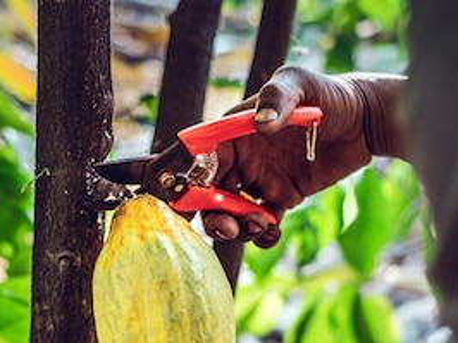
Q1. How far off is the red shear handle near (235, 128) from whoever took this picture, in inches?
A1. 65.2 inches

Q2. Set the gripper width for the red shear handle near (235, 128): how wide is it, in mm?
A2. 19 millimeters

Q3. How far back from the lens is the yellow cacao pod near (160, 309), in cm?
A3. 159.3 centimeters

